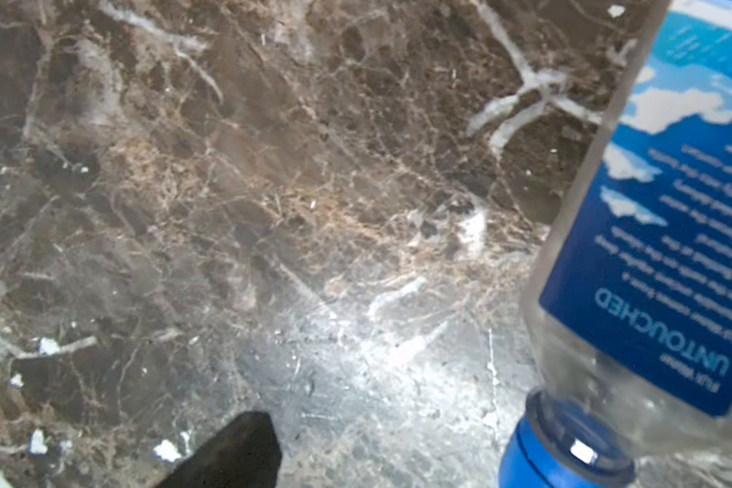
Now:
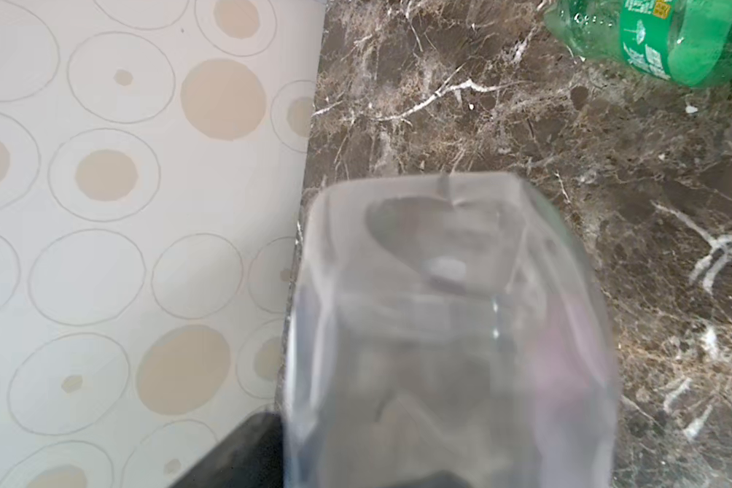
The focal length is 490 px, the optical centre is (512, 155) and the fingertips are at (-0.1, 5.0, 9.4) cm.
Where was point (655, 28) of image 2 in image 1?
out of view
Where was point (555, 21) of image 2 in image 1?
out of view
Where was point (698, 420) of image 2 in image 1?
[419, 339]
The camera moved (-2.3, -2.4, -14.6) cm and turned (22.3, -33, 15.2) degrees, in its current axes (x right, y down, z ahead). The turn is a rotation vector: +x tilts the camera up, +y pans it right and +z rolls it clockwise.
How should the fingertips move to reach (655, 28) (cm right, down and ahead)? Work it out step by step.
Match in image 1: out of view, so can't triangulate
Estimated depth ≈ 24.6 cm
Right of the camera ≈ 7.2 cm
Down from the camera ≈ -6.0 cm
From the fingertips = (right, down, depth) − fingertips = (7.2, -6.0, 24.6) − (-0.1, 5.0, 9.4) = (7.3, -11.0, 15.2) cm
Between the fingers? no
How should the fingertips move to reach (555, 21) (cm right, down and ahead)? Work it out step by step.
Match in image 1: out of view, so can't triangulate
Estimated depth ≈ 30.7 cm
Right of the camera ≈ 2.7 cm
Down from the camera ≈ -7.9 cm
From the fingertips = (right, down, depth) − fingertips = (2.7, -7.9, 30.7) − (-0.1, 5.0, 9.4) = (2.8, -12.9, 21.3) cm
Between the fingers? no
